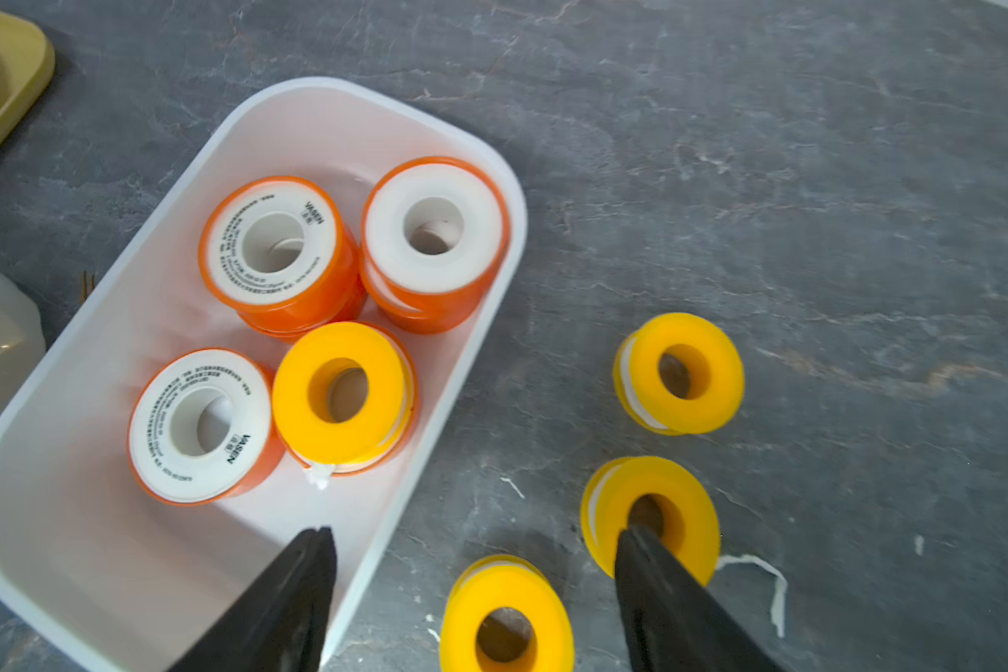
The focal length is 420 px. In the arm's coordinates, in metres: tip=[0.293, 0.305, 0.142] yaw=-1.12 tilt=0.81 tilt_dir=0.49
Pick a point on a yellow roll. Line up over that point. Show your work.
Yellow roll: at (500, 581)
Spot straight below the gripper: (485, 504)
Offset right in the picture: about 0.008 m
Offset up in the picture: about -0.028 m
Picture right, in the arm's axes = (cos(yaw), sin(yaw)) = (cos(-1.12), sin(-1.12)) = (0.436, -0.900)
Picture up, in the arm's axes = (-sin(yaw), cos(yaw)) = (0.900, 0.436)
Move = offset right * picture right + offset up * picture up = 0.008 * (0.436, -0.900) + (-0.028) * (0.900, 0.436) = (-0.022, -0.019) m
New position = tip + move = (0.293, 0.305) + (-0.022, -0.019) = (0.271, 0.286) m
Length of the move = sqrt((-0.022)^2 + (-0.019)^2) = 0.029 m
Lined up to begin with (within 0.02 m)? 0.029 >= 0.02, so no
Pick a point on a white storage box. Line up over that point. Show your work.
White storage box: at (114, 568)
Spot straight below the gripper: (485, 504)
Offset right in the picture: about -0.164 m
Offset up in the picture: about -0.024 m
Picture right, in the arm's axes = (cos(yaw), sin(yaw)) = (cos(-1.12), sin(-1.12)) = (0.436, -0.900)
Picture up, in the arm's axes = (-sin(yaw), cos(yaw)) = (0.900, 0.436)
Move = offset right * picture right + offset up * picture up = -0.164 * (0.436, -0.900) + (-0.024) * (0.900, 0.436) = (-0.093, 0.137) m
New position = tip + move = (0.293, 0.305) + (-0.093, 0.137) = (0.200, 0.442) m
Length of the move = sqrt((-0.093)^2 + 0.137^2) = 0.166 m
Lined up to begin with (within 0.02 m)? 0.166 >= 0.02, so no
